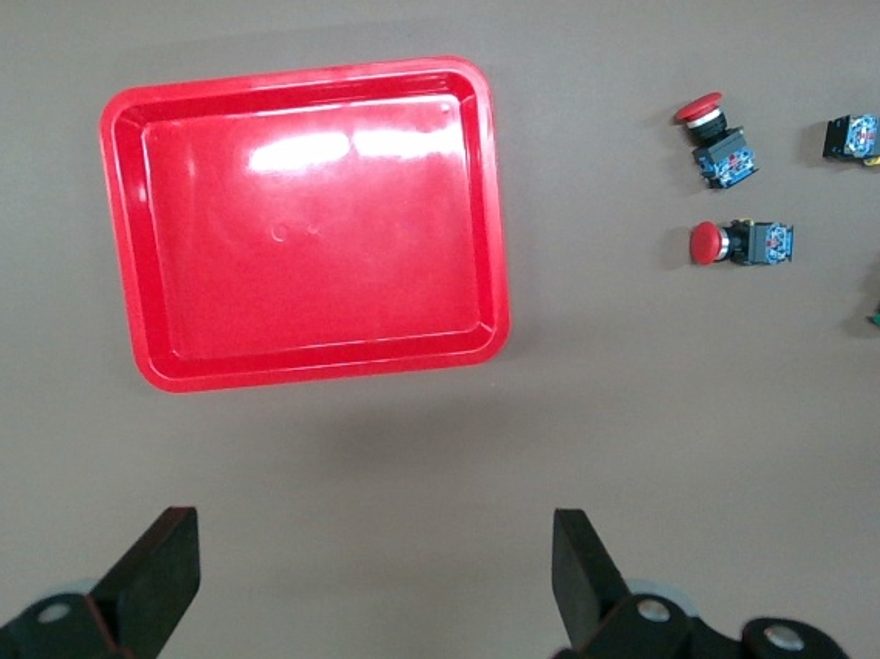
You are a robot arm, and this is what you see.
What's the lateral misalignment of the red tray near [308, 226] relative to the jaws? 8.6 cm to the left.
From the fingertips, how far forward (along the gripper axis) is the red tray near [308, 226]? Approximately 38.4 cm.
